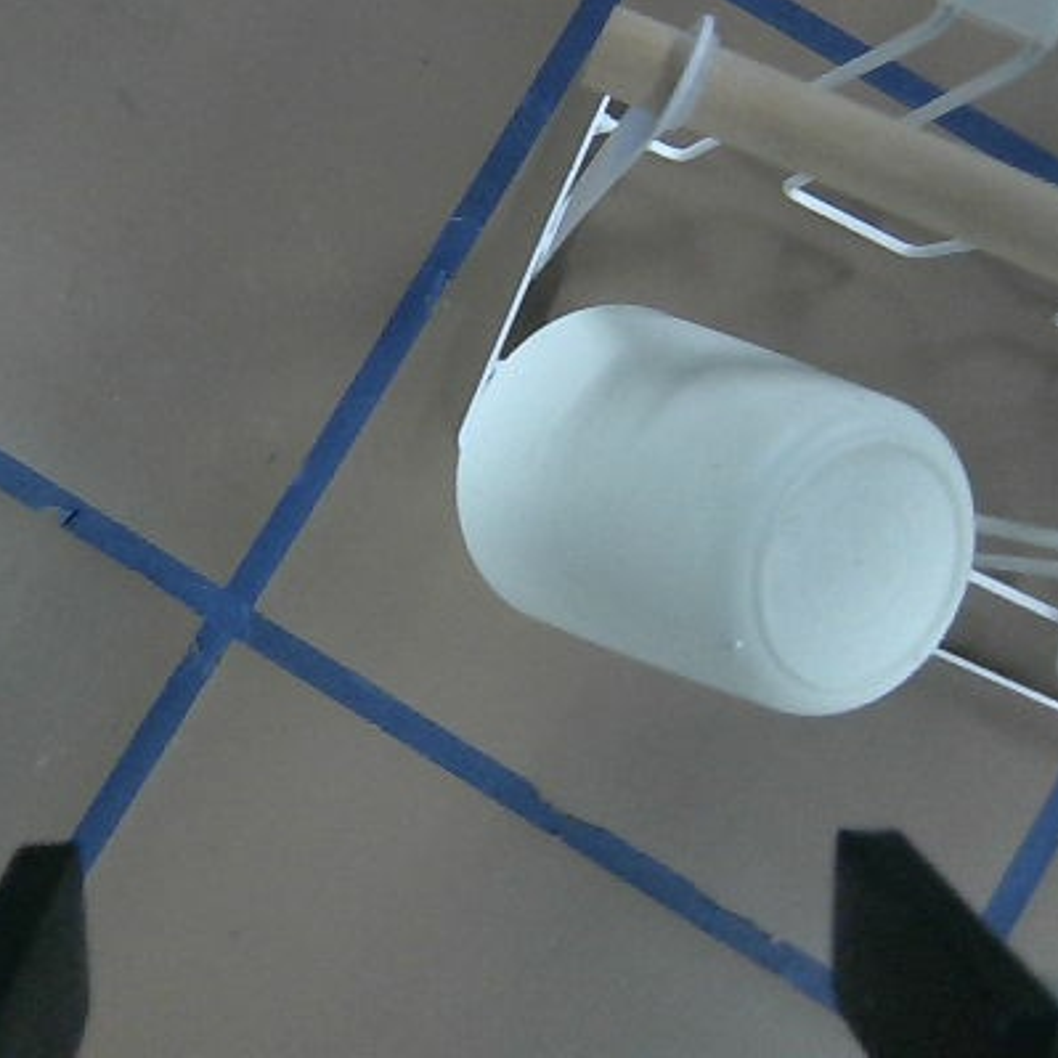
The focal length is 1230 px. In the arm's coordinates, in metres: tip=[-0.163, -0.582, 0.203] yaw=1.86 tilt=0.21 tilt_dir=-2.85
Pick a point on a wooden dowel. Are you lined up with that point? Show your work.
Wooden dowel: at (924, 176)
Spot straight below the gripper: (411, 695)
Error right in the image ~ 0.081 m
Error up in the image ~ 0.101 m
Image right, in the arm's axes = (cos(yaw), sin(yaw)) = (cos(1.86), sin(1.86)) = (-0.285, 0.958)
Image up, in the arm's axes = (-sin(yaw), cos(yaw)) = (-0.958, -0.285)
Move = error right * image right + error up * image up = 0.081 * (-0.285, 0.958) + 0.101 * (-0.958, -0.285) = (-0.120, 0.049) m
Goal = tip + move = (-0.163, -0.582) + (-0.120, 0.049) = (-0.283, -0.533) m
Distance to move = sqrt((-0.120)**2 + 0.049**2) = 0.130 m
Lined up (within 0.02 m)? 0.130 >= 0.02, so no
